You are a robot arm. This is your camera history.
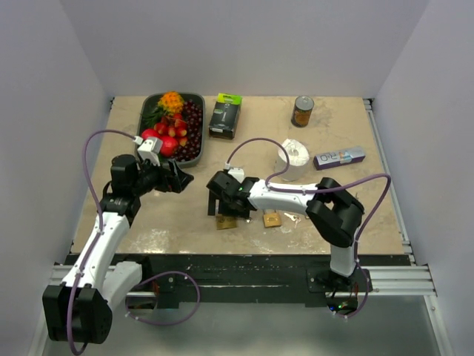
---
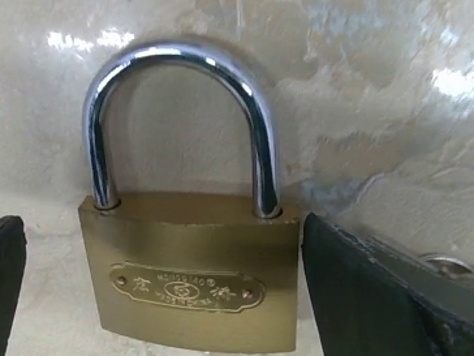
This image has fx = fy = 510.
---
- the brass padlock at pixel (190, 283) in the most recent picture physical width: 56 millimetres.
